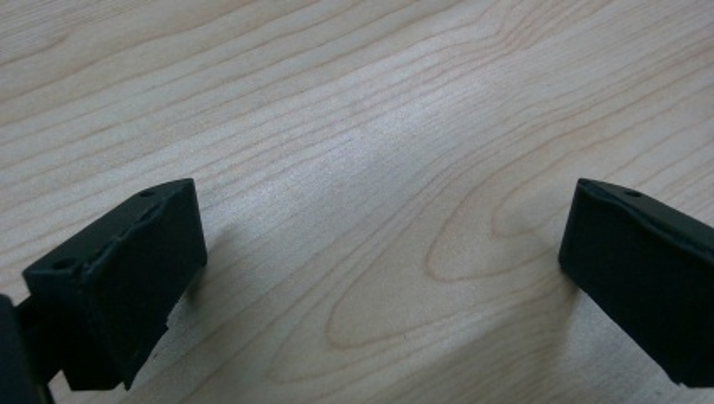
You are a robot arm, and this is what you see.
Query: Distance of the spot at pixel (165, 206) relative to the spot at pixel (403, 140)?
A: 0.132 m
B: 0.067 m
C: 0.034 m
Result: B
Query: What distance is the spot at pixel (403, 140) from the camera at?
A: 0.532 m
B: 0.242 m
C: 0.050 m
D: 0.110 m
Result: D
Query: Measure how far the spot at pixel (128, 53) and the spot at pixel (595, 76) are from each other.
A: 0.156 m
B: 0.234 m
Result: A
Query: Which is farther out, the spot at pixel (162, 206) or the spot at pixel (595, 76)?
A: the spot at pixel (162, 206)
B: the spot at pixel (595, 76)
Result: B
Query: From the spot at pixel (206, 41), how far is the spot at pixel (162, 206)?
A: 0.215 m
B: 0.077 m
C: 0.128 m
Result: B
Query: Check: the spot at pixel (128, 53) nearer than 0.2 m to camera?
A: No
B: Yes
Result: B
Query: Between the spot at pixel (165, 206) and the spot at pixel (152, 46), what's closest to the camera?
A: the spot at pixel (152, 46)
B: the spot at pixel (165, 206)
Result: B
